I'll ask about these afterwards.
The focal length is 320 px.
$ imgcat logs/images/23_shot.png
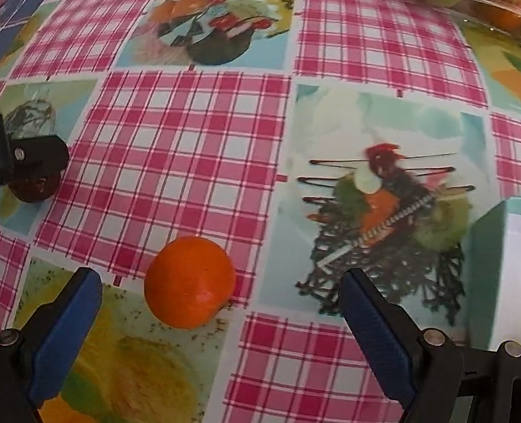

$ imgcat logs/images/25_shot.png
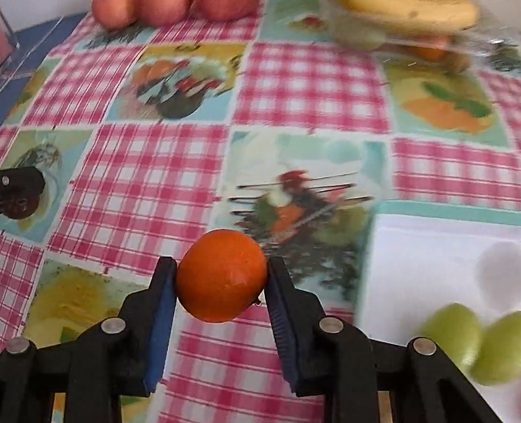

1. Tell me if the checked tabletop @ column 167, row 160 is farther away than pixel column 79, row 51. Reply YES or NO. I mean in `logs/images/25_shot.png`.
NO
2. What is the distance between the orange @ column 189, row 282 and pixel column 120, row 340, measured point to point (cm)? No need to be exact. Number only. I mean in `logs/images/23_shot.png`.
6
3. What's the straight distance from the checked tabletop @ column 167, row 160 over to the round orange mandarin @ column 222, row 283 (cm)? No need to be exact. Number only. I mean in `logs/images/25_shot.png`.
15
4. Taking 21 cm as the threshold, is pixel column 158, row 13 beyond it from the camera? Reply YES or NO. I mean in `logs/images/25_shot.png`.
YES
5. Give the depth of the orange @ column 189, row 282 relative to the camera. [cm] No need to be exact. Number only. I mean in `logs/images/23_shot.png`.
10
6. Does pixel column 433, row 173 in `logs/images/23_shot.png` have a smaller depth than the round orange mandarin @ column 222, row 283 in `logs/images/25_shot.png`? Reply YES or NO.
NO
